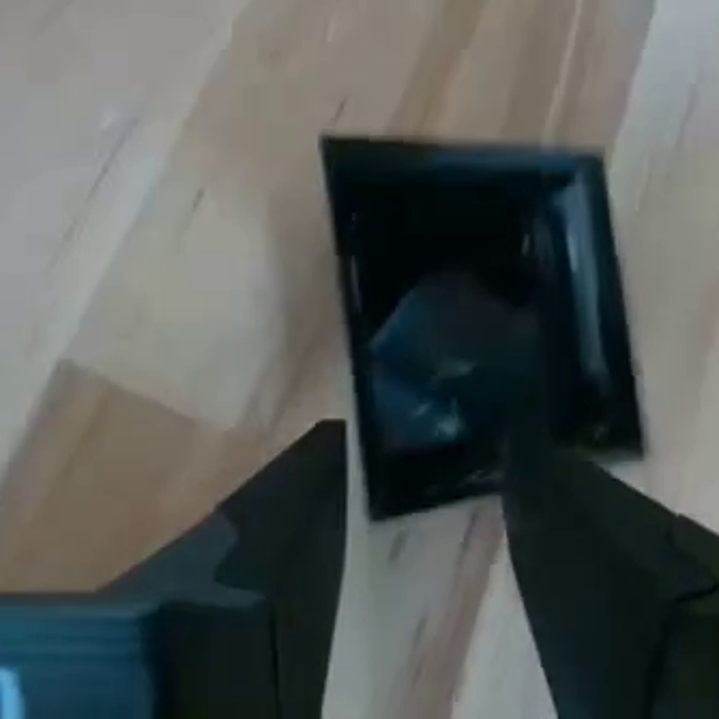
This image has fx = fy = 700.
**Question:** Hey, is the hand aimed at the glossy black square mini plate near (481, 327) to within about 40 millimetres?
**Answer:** Yes.

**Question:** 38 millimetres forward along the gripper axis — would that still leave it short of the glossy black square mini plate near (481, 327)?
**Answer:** No.

